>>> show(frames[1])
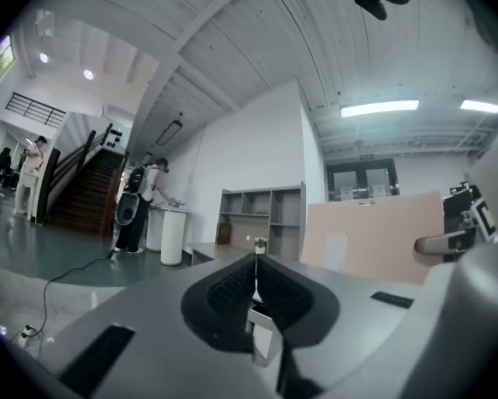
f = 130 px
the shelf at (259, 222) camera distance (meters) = 1.18
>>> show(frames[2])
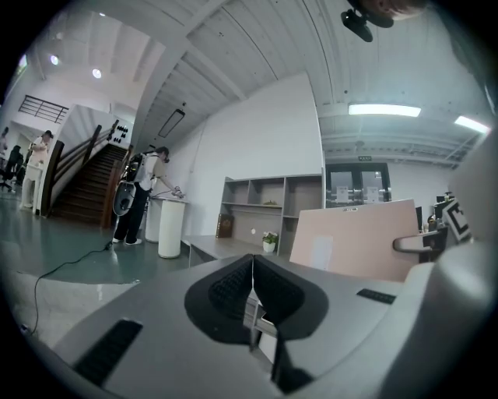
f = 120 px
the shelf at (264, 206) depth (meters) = 0.83
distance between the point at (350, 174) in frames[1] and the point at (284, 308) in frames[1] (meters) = 3.91
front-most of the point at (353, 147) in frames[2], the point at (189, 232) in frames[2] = point at (189, 232) in frames[2]
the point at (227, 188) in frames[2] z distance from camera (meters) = 1.14
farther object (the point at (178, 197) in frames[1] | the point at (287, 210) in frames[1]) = point at (178, 197) in frames[1]
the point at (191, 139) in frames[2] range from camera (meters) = 2.25
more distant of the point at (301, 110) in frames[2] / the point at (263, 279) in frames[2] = point at (301, 110) in frames[2]
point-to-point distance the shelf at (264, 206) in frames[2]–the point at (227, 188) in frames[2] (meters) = 0.47
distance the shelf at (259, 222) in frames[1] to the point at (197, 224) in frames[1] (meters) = 1.07
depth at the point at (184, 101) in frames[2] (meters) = 1.63
